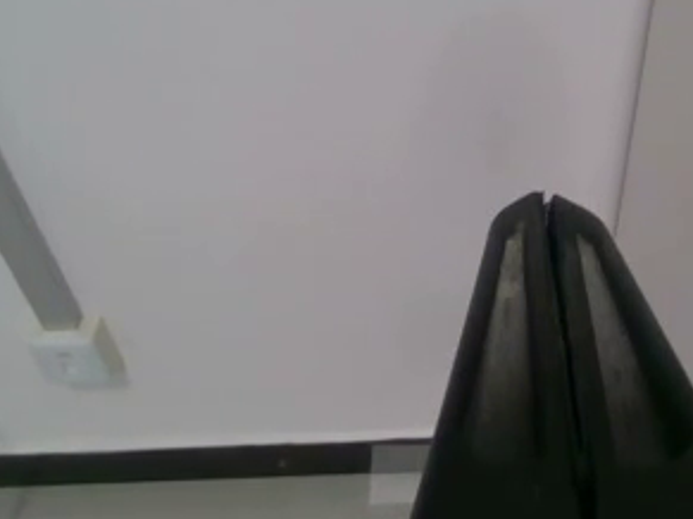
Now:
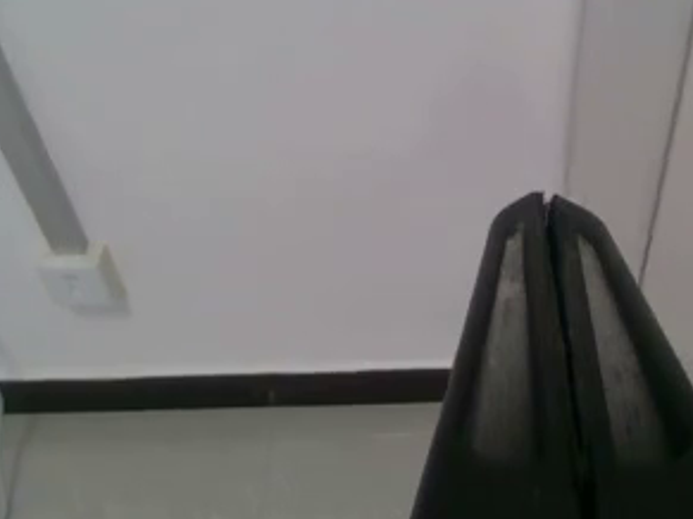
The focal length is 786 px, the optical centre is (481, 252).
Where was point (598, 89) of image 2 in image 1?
[662, 166]
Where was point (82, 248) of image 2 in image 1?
[75, 323]
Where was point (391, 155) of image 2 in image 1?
[417, 224]
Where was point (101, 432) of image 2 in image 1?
[98, 507]
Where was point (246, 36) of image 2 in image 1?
[256, 100]
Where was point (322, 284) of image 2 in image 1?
[339, 356]
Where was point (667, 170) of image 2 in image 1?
out of view
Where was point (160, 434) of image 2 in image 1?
[162, 510]
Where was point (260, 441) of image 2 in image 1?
[271, 518]
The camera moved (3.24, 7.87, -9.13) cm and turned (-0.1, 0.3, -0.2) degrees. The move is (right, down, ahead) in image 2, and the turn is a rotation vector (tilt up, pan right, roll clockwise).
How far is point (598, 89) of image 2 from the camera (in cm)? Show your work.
Match in image 1: (662, 166)
Lens distortion: small
Without the rotation = (662, 166) rotated by (0.1, -0.3, 0.2) degrees = (658, 165)
Parallax in y = 165 - 89 = 76 px
Pixels from centre = 165 - 252 = -87 px
Depth = (focal length * move down - pixels from centre * move ahead) / parallax = (786 * 7.87 - (-87) * (-9.13)) / 76 = (6185.82 - 794.31) / 76 = 5391.51 / 76 = 70.9 cm
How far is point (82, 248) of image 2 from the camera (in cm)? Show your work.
Match in image 1: (75, 323)
Lens distortion: small
Without the rotation = (75, 323) rotated by (0.1, -0.3, 0.2) degrees = (70, 320)
Parallax in y = 320 - 248 = 72 px
Pixels from centre = 320 - 252 = 68 px
Depth = (focal length * move down - pixels from centre * move ahead) / parallax = (786 * 7.87 - 68 * (-9.13)) / 72 = (6185.82 - (-620.84)) / 72 = 6806.66 / 72 = 94.5 cm
